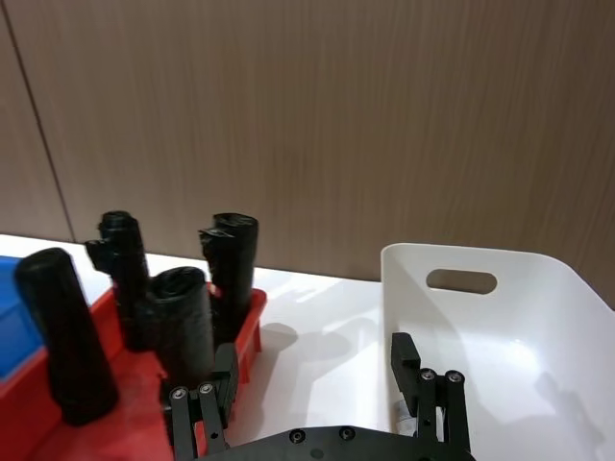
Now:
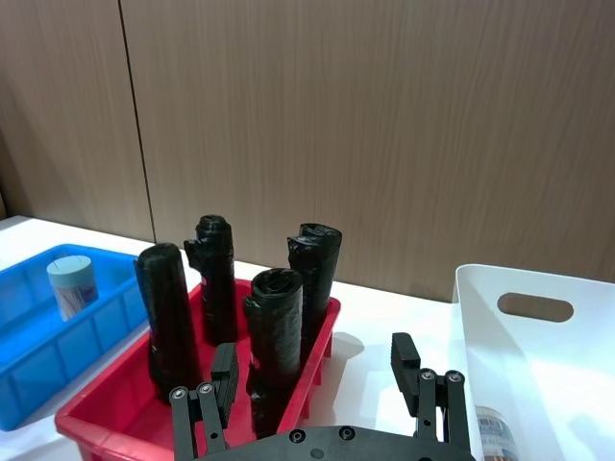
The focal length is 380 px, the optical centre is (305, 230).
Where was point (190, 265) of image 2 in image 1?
[96, 268]
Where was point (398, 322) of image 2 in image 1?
[332, 307]
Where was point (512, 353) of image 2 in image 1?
[442, 328]
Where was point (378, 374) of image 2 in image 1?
[311, 364]
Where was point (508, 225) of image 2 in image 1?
[435, 200]
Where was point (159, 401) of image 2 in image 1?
[67, 424]
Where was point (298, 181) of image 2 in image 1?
[221, 167]
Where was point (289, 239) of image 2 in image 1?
[201, 232]
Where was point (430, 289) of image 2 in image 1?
[365, 269]
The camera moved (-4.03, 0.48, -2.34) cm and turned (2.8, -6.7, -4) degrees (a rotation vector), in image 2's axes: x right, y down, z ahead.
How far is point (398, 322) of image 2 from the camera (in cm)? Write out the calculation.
In image 1: (332, 307)
Lens distortion: small
Without the rotation = (332, 307) rotated by (-2.8, 6.7, 4) degrees = (372, 331)
Parallax in x = 372 - 398 = -26 px
Pixels from centre = 372 - 305 = 67 px
Depth = (focal length × move right - pixels from centre × move ahead) / parallax = (380 × (-4.03) - 67 × (-2.34)) / (-26) = (-1531.4 - (-156.78)) / (-26) = -1374.62 / (-26) = 52.9 cm
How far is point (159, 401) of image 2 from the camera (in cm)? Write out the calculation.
In image 1: (67, 424)
Lens distortion: small
Without the rotation = (67, 424) rotated by (-2.8, 6.7, 4) degrees = (107, 419)
Parallax in x = 107 - 159 = -52 px
Pixels from centre = 107 - 305 = -198 px
Depth = (focal length × move right - pixels from centre × move ahead) / parallax = (380 × (-4.03) - (-198) × (-2.34)) / (-52) = (-1531.4 - 463.32) / (-52) = -1994.72 / (-52) = 38.4 cm
